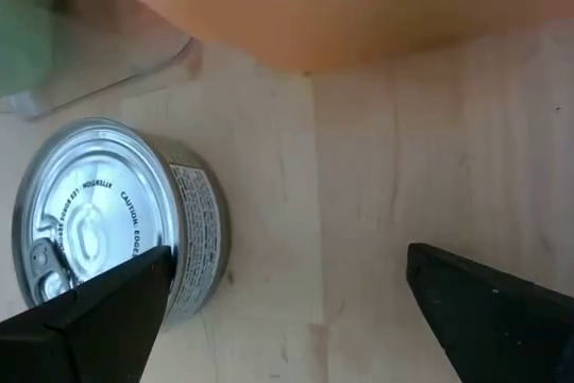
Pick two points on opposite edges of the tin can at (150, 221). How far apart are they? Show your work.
True span ≈ 8.5 cm
Edges: (15, 206), (227, 230)
Apparent span = √((227 − 15)² + (230 − 206)²) = 213 px
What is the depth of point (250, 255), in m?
0.13
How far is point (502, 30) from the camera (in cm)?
9.6
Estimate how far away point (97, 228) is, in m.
0.12
